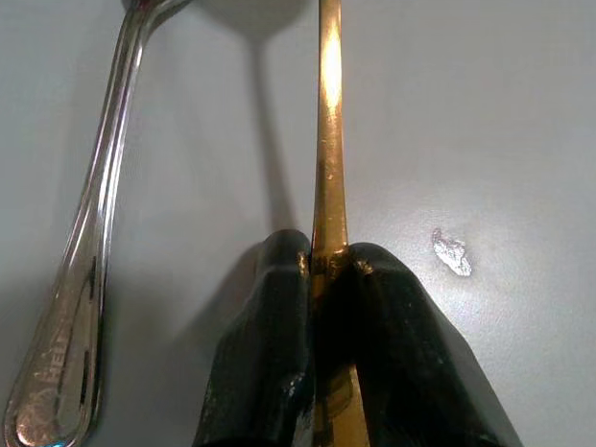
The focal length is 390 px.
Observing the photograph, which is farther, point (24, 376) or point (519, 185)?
point (519, 185)

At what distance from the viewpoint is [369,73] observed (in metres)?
0.132

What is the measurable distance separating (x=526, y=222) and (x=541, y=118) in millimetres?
40

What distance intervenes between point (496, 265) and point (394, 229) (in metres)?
0.033

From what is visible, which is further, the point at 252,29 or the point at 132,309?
the point at 252,29

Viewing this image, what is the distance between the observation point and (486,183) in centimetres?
12.6

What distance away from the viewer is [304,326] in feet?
0.205

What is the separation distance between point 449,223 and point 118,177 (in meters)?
0.099

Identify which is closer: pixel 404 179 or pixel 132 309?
pixel 132 309

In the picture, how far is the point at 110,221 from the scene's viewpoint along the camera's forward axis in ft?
0.334

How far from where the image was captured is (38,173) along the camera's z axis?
0.337 feet

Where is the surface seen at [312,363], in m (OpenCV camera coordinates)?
(0.002, 0.021, 0.058)

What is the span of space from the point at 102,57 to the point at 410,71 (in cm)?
9.9

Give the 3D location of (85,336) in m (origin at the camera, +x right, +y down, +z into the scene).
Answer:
(-0.054, 0.029, 0.098)

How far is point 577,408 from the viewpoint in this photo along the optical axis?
10.9 cm

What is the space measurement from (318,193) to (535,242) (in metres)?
0.077

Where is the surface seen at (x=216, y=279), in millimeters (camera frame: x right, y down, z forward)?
(-22, 15, 103)

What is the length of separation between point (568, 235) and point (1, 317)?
16.0 cm

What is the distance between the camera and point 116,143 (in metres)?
0.108

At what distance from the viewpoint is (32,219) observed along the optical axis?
9.9 centimetres

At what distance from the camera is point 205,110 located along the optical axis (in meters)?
0.116
